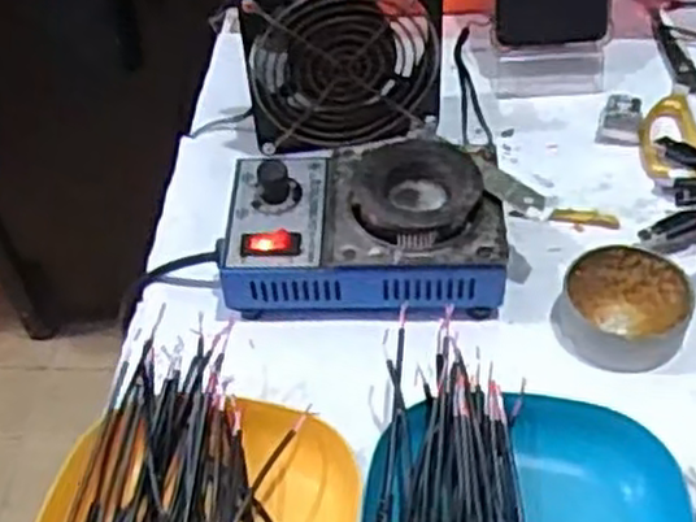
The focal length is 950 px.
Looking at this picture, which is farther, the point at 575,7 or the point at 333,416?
the point at 575,7

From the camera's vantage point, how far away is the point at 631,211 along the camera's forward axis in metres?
0.570

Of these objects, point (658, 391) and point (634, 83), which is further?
point (634, 83)

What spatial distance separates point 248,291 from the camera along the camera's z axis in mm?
504

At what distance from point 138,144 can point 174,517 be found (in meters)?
0.526

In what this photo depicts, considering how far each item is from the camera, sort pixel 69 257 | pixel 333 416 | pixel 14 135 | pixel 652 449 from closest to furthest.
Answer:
1. pixel 652 449
2. pixel 333 416
3. pixel 14 135
4. pixel 69 257

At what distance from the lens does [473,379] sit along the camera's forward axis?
0.450m

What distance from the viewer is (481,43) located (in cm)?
67.1

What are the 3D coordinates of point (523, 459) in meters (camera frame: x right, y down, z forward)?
(0.081, 0.091, 0.444)

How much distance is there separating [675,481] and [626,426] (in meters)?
0.031

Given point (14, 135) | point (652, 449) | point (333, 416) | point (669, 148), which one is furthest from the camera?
point (14, 135)

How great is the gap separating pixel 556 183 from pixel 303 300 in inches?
7.23

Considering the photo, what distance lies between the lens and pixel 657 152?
58.6 cm

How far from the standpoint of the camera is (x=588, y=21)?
2.083 feet

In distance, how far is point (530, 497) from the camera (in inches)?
17.20

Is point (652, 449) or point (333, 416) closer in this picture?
point (652, 449)

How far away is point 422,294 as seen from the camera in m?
0.499

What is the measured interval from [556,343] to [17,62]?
57.3cm

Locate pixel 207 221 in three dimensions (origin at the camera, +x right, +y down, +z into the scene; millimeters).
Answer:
(-83, -23, 559)

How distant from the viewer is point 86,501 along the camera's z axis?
0.430 metres

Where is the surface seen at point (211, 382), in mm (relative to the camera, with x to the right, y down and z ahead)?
(-65, 58, 451)

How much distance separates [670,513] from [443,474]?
0.097m

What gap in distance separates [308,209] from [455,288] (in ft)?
0.303
